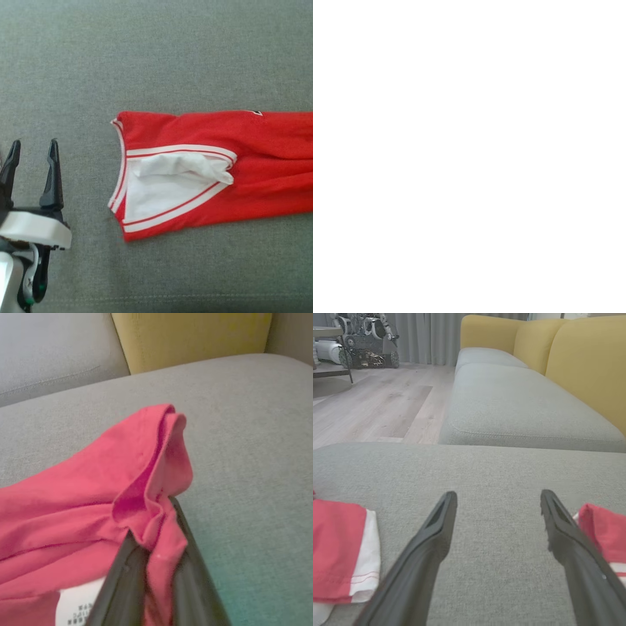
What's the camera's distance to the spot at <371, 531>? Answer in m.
~0.21 metres.

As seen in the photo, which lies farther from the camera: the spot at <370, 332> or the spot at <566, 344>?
The spot at <370, 332>.

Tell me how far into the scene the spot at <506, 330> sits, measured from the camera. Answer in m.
~2.43 metres.

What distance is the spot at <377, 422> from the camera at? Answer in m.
~1.43 metres.

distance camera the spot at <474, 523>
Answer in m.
~0.23 metres.

